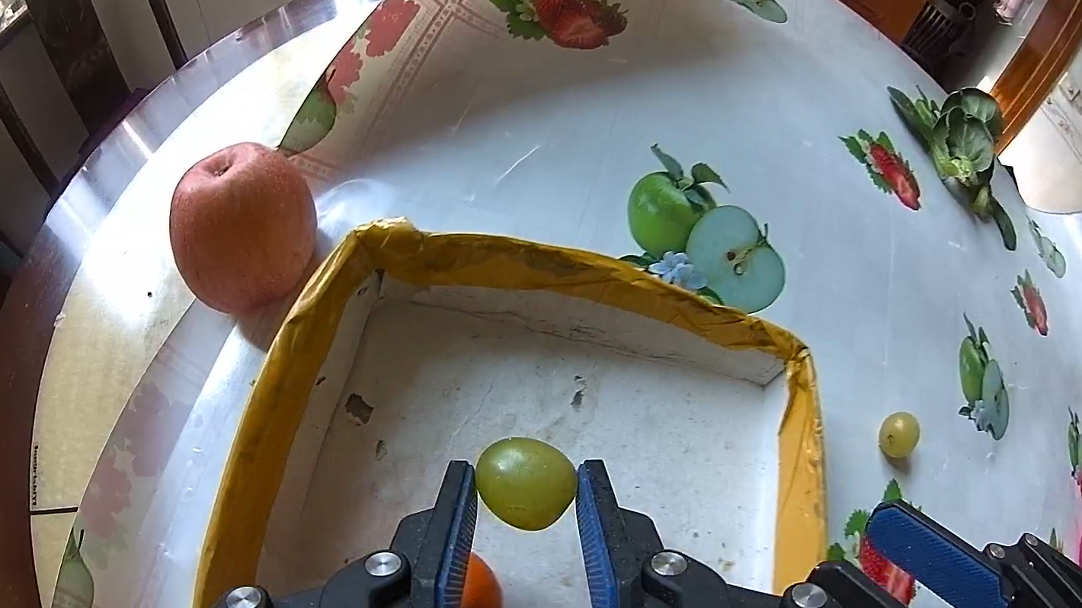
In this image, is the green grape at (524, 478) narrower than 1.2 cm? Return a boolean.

False

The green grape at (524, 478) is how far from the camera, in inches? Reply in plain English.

From where the picture was taken, the green grape at (524, 478) is about 4.5 in away.

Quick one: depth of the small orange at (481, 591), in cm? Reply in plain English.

From the lens, the small orange at (481, 591) is about 12.6 cm away.

